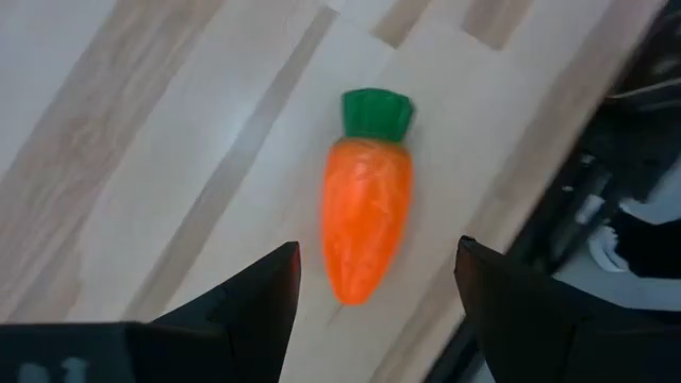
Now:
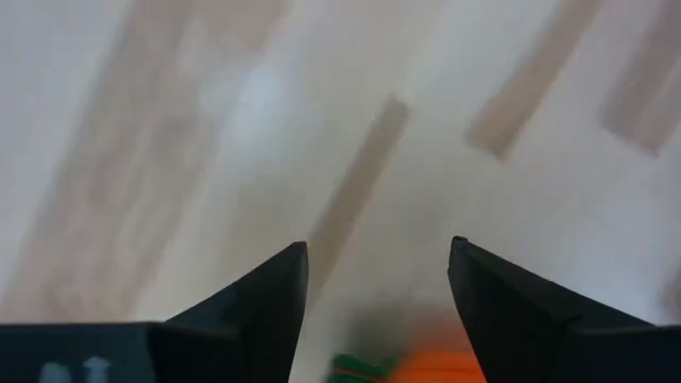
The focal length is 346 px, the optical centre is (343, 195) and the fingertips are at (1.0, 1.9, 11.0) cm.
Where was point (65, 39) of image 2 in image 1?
out of view
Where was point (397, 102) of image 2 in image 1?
[326, 8]
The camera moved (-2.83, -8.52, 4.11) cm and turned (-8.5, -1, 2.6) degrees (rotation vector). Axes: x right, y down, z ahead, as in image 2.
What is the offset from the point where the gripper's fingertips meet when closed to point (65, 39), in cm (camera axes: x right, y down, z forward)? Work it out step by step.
Match in image 1: out of view, so can't triangulate
Depth ≈ 11.6 cm
Right of the camera ≈ -9.5 cm
Down from the camera ≈ -5.3 cm
Offset = (right, down, depth) - fingertips = (-9.5, -5.3, 11.6) - (1.0, 1.9, 11.0) = (-10.5, -7.2, 0.6) cm
Would closing now pinch that exact spot? no
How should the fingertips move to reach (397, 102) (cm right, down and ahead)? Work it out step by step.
Match in image 1: (326, 8)
Lens distortion: small
With the camera's turn undone = (326, 8) rotated by (8.5, 1, -2.6) degrees = (320, -63)
Shift in y = -63 - 102 = -165 px
Pixels from centre = -63 - 195 = -258 px
Depth = (focal length * move down - pixels from centre * move ahead) / shift = (346 * (-8.52) - (-258) * 4.11) / (-165) = (-2947.92 - (-1060.38)) / (-165) = -1887.54 / (-165) = 11.4 cm
Right of the camera = (x - centre x) * depth / focal length = (397 - 343) * 11.4 / 346 = 1.8 cm
Down from the camera = (y - centre y) * depth / focal length = (102 - 195) * 11.4 / 346 = -3.1 cm
Offset = (right, down, depth) - fingertips = (1.8, -3.1, 11.4) - (1.0, 1.9, 11.0) = (0.8, -5.0, 0.4) cm
Would closing now pinch that exact spot? no
